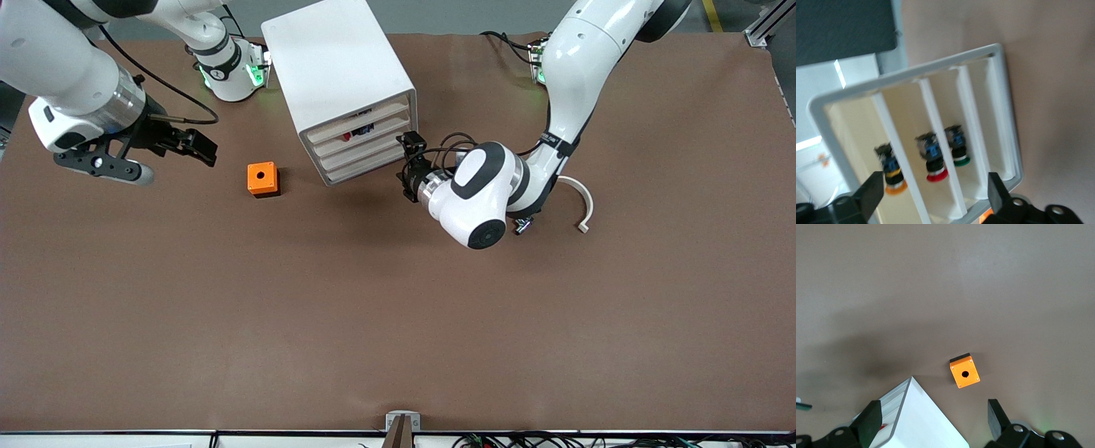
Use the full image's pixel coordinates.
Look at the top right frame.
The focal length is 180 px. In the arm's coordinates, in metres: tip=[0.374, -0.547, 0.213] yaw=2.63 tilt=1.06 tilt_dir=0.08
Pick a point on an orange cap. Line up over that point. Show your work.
Orange cap: pixel (894, 185)
Spot straight below the gripper: (1062, 107)
Error right in the image: about -0.093 m
Error up in the image: about -0.097 m
Image right, in the arm's axes = (cos(yaw), sin(yaw)) = (cos(2.63), sin(2.63)) = (-0.872, 0.490)
Image up, in the arm's axes = (-sin(yaw), cos(yaw)) = (-0.490, -0.872)
Move = error right * image right + error up * image up = -0.093 * (-0.872, 0.490) + (-0.097) * (-0.490, -0.872) = (0.129, 0.039) m
Goal = tip + move = (0.374, -0.547) + (0.129, 0.039) = (0.503, -0.508) m
Length of the move = sqrt(0.129^2 + 0.039^2) = 0.135 m
Lined up already (within 0.02 m)? 0.135 >= 0.02, so no
